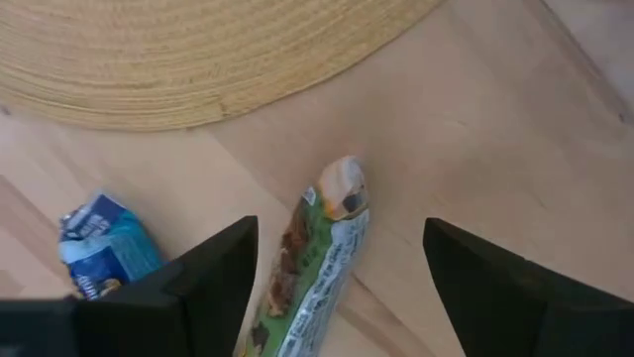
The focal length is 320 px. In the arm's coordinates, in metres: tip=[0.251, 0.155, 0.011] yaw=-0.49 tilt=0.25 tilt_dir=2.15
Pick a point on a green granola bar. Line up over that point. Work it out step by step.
Green granola bar: at (317, 263)
Where the gripper would land: (347, 231)
Error right in the image ~ -0.009 m
Error up in the image ~ -0.011 m
Image right, in the arm's axes = (cos(yaw), sin(yaw)) = (cos(-0.49), sin(-0.49)) = (0.882, -0.471)
Image up, in the arm's axes = (-sin(yaw), cos(yaw)) = (0.471, 0.882)
Move = error right * image right + error up * image up = -0.009 * (0.882, -0.471) + (-0.011) * (0.471, 0.882) = (-0.013, -0.005) m
Goal = tip + move = (0.251, 0.155) + (-0.013, -0.005) = (0.238, 0.150) m
Distance to move = sqrt((-0.013)**2 + (-0.005)**2) = 0.014 m
Lined up before the move (within 0.02 m)? 0.014 < 0.02, so yes
